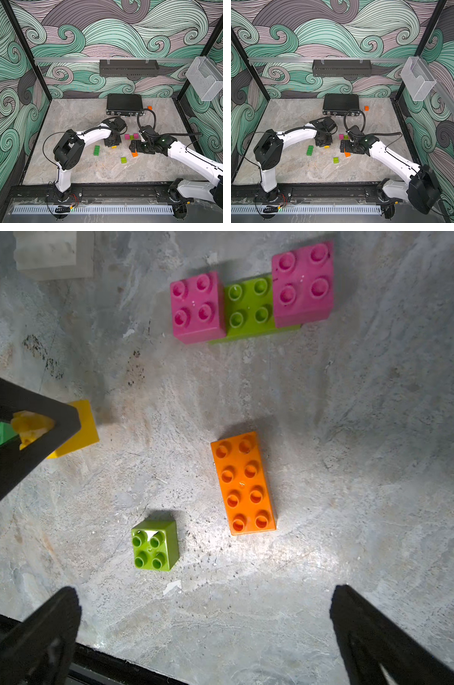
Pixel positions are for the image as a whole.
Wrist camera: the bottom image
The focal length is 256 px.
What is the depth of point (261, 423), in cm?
18.9
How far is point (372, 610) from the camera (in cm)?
7.8
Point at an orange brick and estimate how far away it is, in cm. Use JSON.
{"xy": [242, 483], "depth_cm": 17.7}
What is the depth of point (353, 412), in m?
0.172
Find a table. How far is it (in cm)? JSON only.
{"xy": [284, 553], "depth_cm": 19.3}
